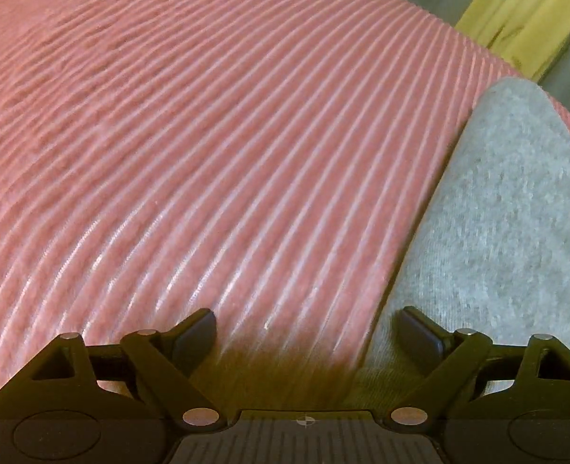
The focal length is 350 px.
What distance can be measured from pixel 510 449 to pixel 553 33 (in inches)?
44.44

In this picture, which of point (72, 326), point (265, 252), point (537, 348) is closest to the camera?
point (537, 348)

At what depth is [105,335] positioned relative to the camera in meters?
0.127

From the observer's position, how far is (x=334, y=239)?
6.93 inches

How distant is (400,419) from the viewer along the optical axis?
5.9 cm

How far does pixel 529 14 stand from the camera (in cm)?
67.9

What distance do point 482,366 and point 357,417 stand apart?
0.040 m

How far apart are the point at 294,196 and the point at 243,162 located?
0.033 metres

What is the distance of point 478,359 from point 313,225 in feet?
0.367

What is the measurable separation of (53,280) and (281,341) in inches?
4.12

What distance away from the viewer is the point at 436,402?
64 mm

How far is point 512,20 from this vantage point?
0.721 meters

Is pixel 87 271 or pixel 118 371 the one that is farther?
pixel 87 271

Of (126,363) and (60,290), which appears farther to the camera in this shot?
(60,290)

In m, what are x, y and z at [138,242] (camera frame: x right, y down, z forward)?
(-0.066, 0.004, 0.149)

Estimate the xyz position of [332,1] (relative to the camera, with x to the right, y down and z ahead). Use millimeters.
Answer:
(48, -247, 319)

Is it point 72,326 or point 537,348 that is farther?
point 72,326

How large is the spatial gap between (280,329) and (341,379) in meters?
0.035

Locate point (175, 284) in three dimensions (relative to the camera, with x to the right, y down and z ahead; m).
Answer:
(-0.047, 0.022, 0.145)

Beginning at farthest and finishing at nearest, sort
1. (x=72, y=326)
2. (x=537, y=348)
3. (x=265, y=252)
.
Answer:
(x=265, y=252), (x=72, y=326), (x=537, y=348)

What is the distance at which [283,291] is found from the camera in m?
0.157

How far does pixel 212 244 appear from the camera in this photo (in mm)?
158

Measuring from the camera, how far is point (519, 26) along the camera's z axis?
0.722 metres
